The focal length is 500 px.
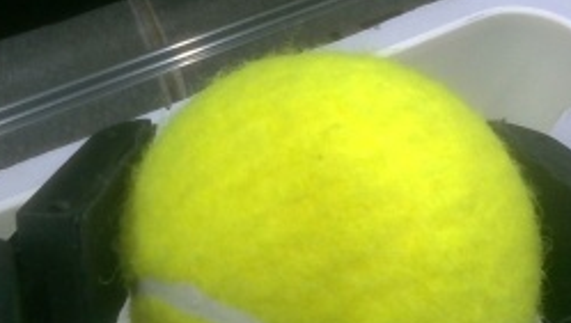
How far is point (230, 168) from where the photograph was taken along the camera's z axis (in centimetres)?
6.5

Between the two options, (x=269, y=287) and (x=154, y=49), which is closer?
(x=269, y=287)

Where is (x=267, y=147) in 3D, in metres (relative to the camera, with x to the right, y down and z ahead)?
(-0.002, -0.002, 0.064)

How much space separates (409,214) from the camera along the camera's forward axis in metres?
0.06

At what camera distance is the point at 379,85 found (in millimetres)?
71

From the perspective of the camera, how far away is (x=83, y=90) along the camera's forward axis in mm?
1123

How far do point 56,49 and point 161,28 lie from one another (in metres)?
0.27

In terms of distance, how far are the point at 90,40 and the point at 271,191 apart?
1.29 m

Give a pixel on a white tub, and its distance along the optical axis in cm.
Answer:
(521, 60), 15.8 cm

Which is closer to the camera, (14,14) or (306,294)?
(306,294)

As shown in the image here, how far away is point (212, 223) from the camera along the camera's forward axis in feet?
0.21

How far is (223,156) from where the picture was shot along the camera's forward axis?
2.61 inches

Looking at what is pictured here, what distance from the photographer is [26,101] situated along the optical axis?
1.12m

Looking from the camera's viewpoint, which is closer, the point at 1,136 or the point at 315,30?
the point at 1,136

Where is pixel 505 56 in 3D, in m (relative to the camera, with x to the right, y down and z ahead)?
(0.071, -0.034, 0.159)

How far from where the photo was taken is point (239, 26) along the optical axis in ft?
3.93

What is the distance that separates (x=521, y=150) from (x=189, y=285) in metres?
0.06
